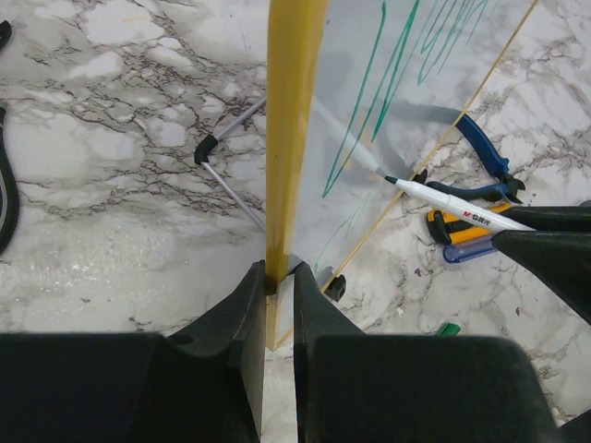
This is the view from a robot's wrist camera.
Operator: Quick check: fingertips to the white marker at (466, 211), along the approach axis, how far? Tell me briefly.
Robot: 4.7 centimetres.
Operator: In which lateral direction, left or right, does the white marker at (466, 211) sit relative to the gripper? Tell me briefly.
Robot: Hmm, right.
